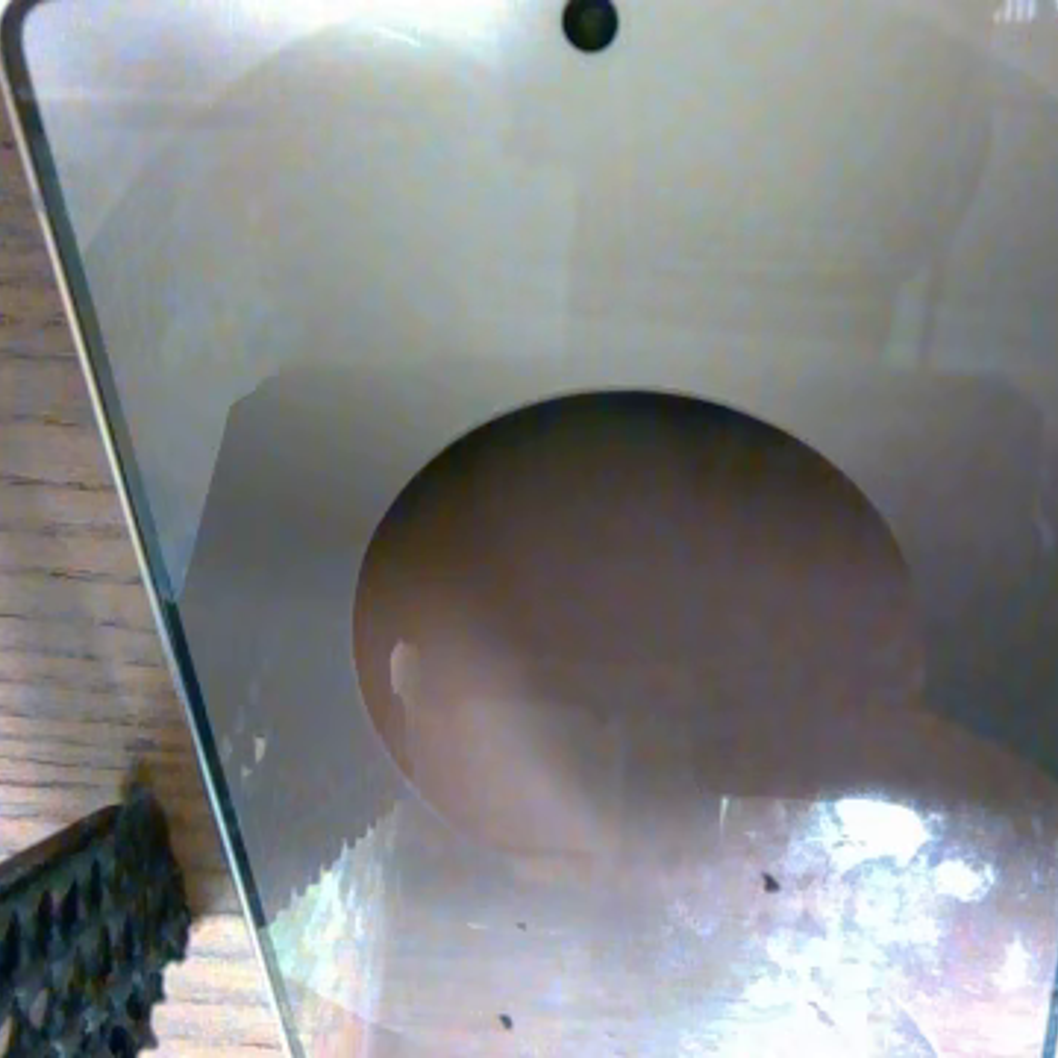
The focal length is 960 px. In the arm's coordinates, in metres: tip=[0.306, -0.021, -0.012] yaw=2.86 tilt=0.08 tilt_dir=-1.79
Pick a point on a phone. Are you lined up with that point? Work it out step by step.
Phone: pixel (627, 312)
Spot straight below the gripper: (654, 868)
Offset right in the image ≈ -0.002 m
Offset up in the image ≈ 0.056 m
Image right, in the arm's axes = (cos(yaw), sin(yaw)) = (cos(2.86), sin(2.86)) = (-0.961, 0.278)
Image up, in the arm's axes = (-sin(yaw), cos(yaw)) = (-0.278, -0.961)
Move = offset right * image right + offset up * image up = -0.002 * (-0.961, 0.278) + 0.056 * (-0.278, -0.961) = (-0.014, -0.054) m
Goal = tip + move = (0.306, -0.021) + (-0.014, -0.054) = (0.292, -0.075) m
Length of the move = sqrt((-0.014)^2 + (-0.054)^2) = 0.056 m
Lined up (within 0.02 m)? 0.056 >= 0.02, so no
